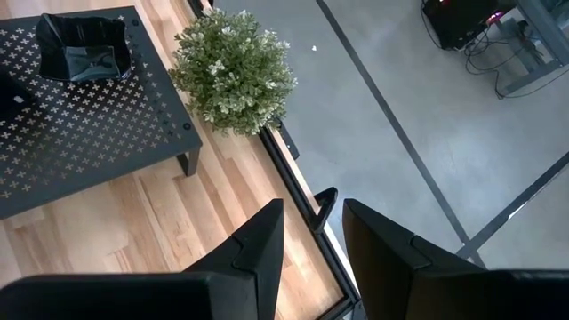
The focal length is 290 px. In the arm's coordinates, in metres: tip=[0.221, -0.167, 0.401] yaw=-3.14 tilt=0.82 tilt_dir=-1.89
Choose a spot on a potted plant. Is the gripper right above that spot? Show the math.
Potted plant: at (232, 71)
Where the gripper would land: (214, 267)
Offset right in the image ≈ -0.019 m (measured in the arm's xy plane; from this camera angle, the point appears right of the landing spot)
Offset up in the image ≈ 0.253 m
Image right, in the arm's axes = (cos(yaw), sin(yaw)) = (cos(-3.14), sin(-3.14)) = (-1.000, -0.002)
Image up, in the arm's axes = (-sin(yaw), cos(yaw)) = (0.002, -1.000)
Move = offset right × image right + offset up × image up = -0.019 × (-1.000, -0.002) + 0.253 × (0.002, -1.000) = (0.020, -0.253) m
Goal = tip + move = (0.221, -0.167) + (0.020, -0.253) = (0.241, -0.420) m
Distance to move = √(0.020² + (-0.253)²) = 0.254 m
Lined up (within 0.02 m)? 0.254 ≥ 0.02, so no
